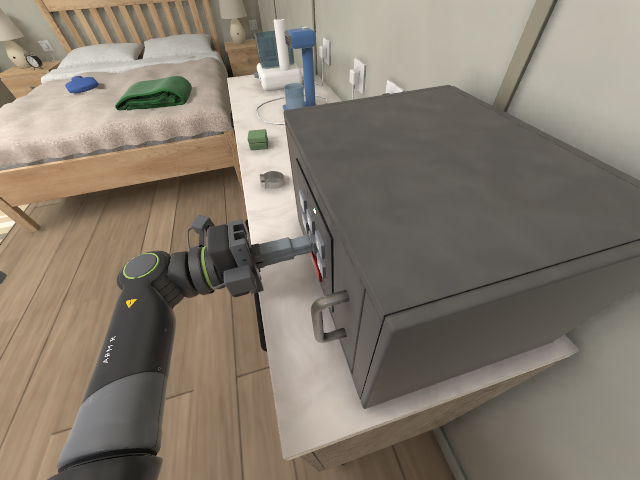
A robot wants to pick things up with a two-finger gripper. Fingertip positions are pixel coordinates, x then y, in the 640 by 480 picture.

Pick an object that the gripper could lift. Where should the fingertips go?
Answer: [[258, 188], [287, 183]]

